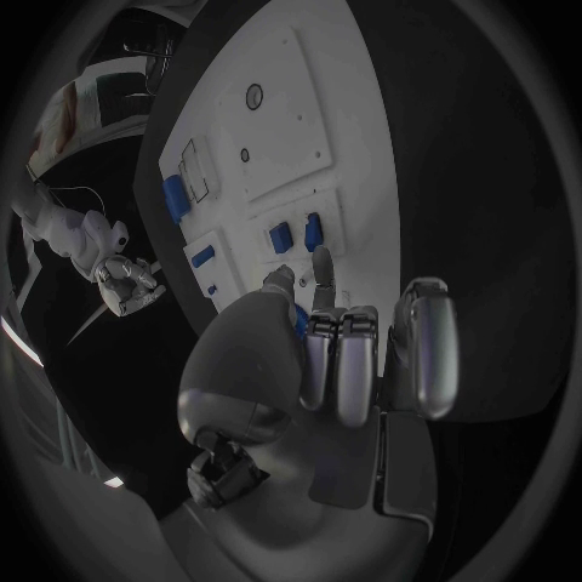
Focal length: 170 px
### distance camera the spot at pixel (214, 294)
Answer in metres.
0.315 metres.

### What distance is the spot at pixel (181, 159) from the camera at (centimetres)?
20.7 centimetres.

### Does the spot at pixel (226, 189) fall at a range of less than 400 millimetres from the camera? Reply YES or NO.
YES.

